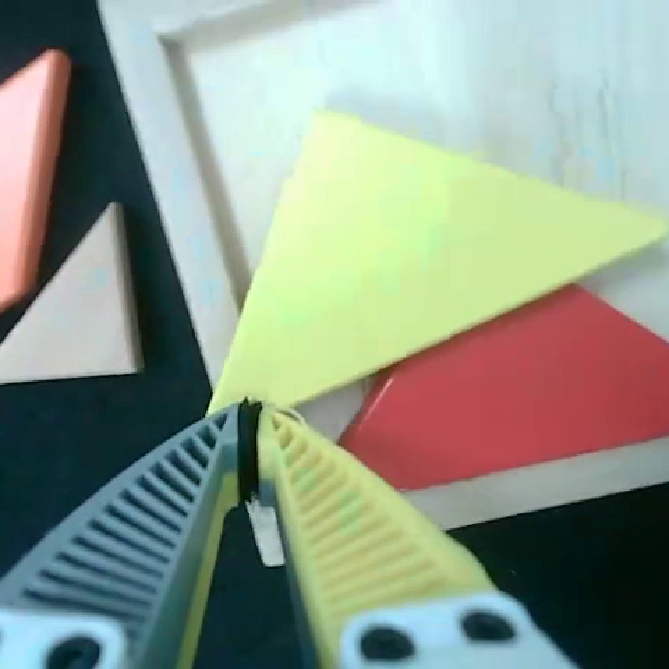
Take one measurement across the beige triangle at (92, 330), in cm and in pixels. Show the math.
Real size: about 2.5 cm
Opposite edges: (41, 290), (141, 368)
Size in the image = sqrt((141 - 41)^2 + (368 - 290)^2) = 127 px
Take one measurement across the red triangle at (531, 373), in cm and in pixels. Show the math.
Real size: about 3.1 cm
Opposite edges: (518, 311), (550, 460)
Size in the image = sqrt((550 - 518)^2 + (460 - 311)^2) = 152 px
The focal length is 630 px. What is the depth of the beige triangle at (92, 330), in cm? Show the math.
Depth = focal length * real size / size in the image = 630 * 2.5 / 127 = 12.4 cm
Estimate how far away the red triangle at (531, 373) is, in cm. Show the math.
Depth = focal length * real size / size in the image = 630 * 3.1 / 152 = 12.8 cm
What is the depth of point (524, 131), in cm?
12.6
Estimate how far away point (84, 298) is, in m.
0.126
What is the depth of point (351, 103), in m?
0.126
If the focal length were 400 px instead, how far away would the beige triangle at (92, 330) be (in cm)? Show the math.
Depth = focal length * real size / size in the image = 400 * 2.5 / 127 = 7.9 cm
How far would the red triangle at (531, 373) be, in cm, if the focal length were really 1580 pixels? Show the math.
Depth = focal length * real size / size in the image = 1580 * 3.1 / 152 = 32.2 cm
